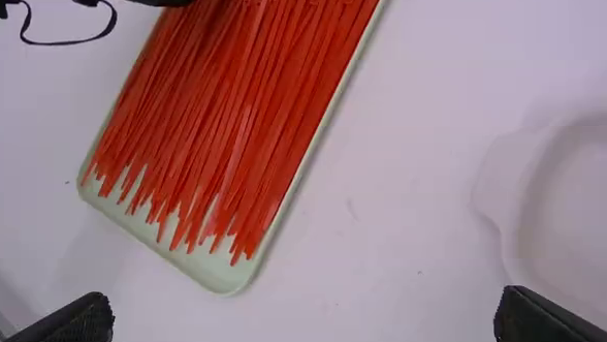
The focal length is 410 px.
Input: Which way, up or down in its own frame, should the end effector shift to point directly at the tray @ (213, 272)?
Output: Down.
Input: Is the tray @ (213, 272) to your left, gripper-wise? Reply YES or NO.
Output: YES.
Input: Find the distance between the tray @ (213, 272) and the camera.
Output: 36.7 centimeters.
